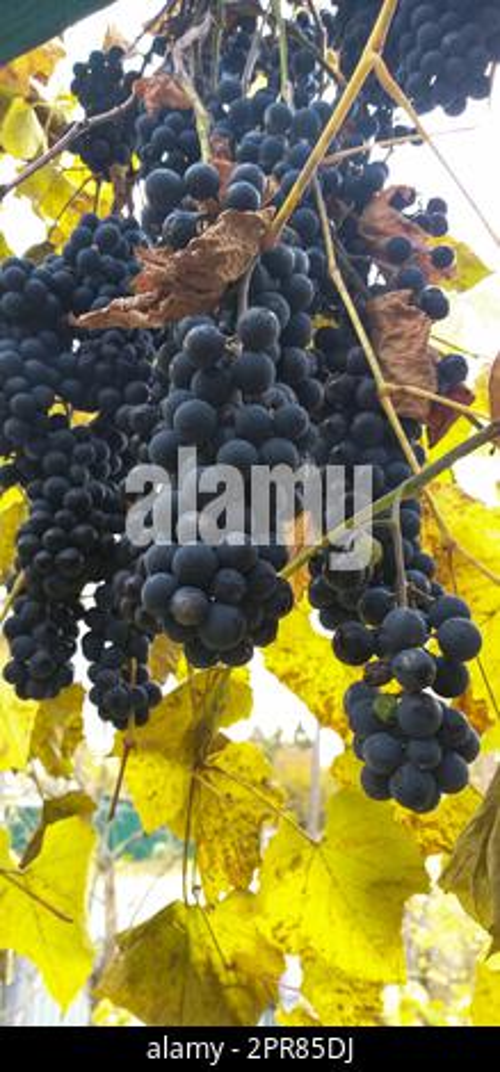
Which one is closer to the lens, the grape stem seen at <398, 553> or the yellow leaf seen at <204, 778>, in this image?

The grape stem.

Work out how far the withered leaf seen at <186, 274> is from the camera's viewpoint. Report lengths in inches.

About 27.9 in.

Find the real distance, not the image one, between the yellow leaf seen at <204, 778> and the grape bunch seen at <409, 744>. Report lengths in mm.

About 365 mm.

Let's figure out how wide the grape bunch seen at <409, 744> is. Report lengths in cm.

About 6.3 cm.

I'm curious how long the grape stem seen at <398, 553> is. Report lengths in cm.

About 4.7 cm.

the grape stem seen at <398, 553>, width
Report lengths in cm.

About 0.3 cm.

